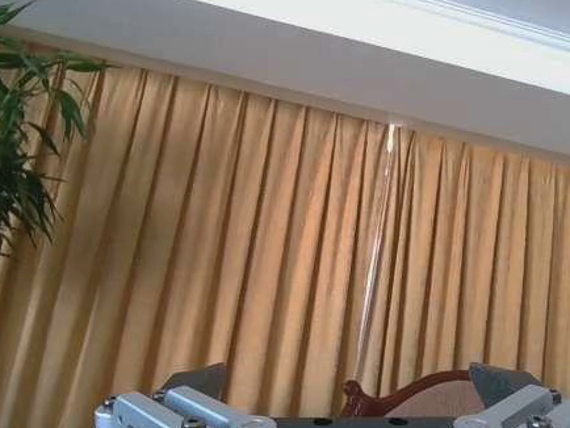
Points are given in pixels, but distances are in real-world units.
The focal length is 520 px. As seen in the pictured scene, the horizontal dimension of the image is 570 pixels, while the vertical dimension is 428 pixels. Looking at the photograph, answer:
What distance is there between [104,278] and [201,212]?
560mm

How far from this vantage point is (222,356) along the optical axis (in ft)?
7.89

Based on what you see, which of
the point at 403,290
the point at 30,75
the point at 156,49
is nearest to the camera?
the point at 30,75

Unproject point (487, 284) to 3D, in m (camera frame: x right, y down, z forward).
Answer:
(1.118, 0.387, 2.762)

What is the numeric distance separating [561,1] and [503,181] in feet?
3.84

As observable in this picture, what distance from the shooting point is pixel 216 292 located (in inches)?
100.73

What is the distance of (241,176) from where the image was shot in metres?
2.71

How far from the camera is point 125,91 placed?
107.81 inches

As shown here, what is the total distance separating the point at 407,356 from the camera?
8.563 ft

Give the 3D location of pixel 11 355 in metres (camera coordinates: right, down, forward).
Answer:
(-1.224, 0.636, 2.357)

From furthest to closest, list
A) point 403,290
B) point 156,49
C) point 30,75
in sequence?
point 403,290, point 156,49, point 30,75

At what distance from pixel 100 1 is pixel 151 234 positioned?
103.1 centimetres

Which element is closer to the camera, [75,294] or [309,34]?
[309,34]

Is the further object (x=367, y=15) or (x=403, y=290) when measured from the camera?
(x=403, y=290)

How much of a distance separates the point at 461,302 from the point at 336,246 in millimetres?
763

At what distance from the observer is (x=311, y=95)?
2721 millimetres

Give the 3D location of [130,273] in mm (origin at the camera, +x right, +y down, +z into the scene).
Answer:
(-738, 291, 2530)

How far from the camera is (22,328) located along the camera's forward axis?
93.78 inches

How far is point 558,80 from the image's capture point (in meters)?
2.12

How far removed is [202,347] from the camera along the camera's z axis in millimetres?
2486

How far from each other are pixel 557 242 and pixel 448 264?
0.70m

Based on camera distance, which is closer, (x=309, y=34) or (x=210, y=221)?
(x=309, y=34)

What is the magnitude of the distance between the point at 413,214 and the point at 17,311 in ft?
6.58
